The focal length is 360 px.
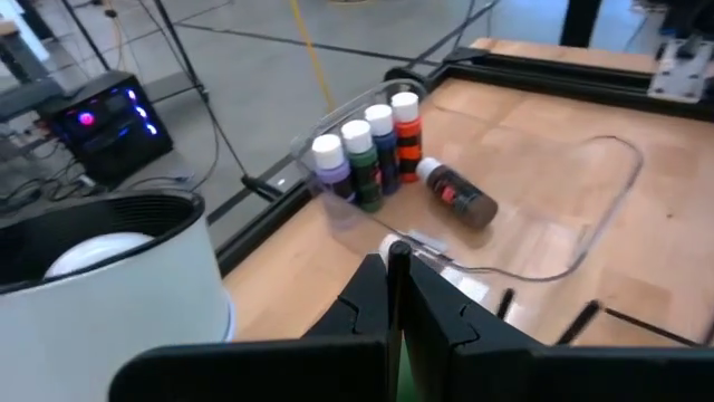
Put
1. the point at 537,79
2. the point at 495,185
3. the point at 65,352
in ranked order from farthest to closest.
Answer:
the point at 537,79 → the point at 495,185 → the point at 65,352

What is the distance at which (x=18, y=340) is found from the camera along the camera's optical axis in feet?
0.398

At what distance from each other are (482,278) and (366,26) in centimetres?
344.1

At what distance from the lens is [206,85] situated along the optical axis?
9.145ft

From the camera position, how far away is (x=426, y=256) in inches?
11.88

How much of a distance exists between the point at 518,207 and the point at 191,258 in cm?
32.7

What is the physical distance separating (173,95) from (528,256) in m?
2.670

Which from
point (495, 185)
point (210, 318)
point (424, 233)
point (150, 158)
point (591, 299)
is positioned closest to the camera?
point (210, 318)

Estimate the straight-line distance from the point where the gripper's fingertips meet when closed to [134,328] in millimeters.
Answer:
106

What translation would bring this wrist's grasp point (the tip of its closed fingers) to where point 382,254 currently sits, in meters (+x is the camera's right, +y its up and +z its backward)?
(0.010, -0.025, -0.213)

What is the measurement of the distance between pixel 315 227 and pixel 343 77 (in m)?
2.382

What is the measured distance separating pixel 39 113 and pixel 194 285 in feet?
7.268

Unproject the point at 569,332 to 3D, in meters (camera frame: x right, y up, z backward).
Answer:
(0.162, -0.099, -0.277)

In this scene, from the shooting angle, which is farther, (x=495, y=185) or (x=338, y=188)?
(x=495, y=185)

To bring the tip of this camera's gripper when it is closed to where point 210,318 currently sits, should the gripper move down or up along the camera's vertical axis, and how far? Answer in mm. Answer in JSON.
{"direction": "down", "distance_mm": 35}

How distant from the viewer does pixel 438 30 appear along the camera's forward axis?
2.967 m

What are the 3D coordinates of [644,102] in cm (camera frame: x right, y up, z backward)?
(36.8, 13.3, -46.2)

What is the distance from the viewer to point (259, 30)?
3.600m

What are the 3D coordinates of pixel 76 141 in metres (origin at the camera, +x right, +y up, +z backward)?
(-1.438, 0.321, -1.812)

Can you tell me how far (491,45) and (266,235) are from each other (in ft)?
1.784

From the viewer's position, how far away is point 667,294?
0.947ft

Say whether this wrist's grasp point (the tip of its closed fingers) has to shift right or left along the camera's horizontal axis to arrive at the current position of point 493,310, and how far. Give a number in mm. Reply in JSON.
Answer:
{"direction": "right", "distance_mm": 101}

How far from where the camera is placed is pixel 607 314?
0.930 ft

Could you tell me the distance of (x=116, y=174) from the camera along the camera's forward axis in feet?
6.587

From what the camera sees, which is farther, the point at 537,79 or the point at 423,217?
the point at 537,79

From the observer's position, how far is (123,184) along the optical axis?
1.982 m

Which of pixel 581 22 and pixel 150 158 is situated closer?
pixel 581 22
